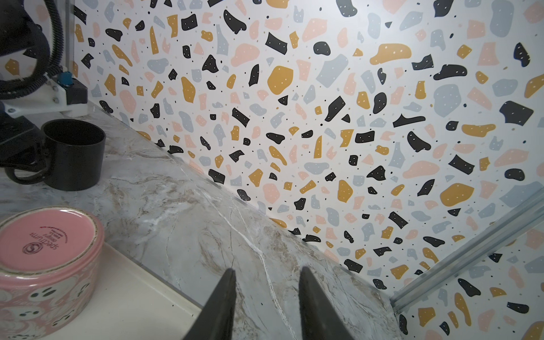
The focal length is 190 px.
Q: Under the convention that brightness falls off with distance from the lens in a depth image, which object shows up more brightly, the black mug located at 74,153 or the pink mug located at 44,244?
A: The pink mug
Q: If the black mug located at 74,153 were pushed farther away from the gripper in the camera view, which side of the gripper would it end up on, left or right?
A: Left
